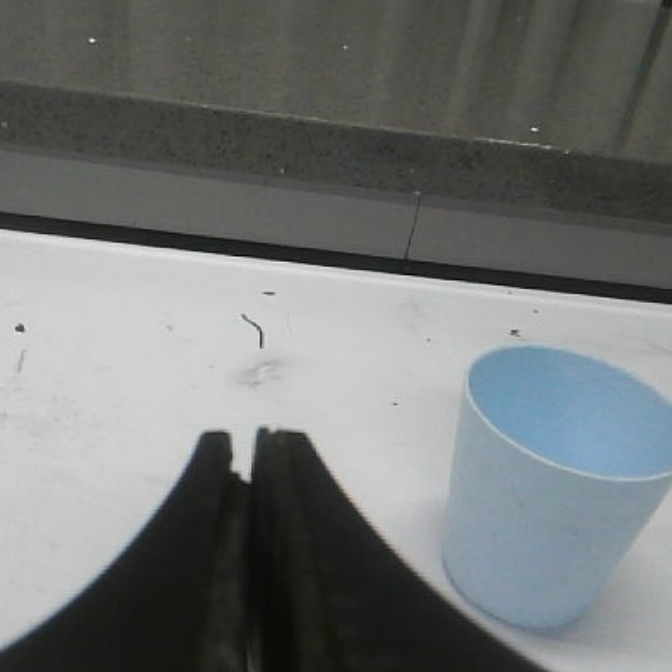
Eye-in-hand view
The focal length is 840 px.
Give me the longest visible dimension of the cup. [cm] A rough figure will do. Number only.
10
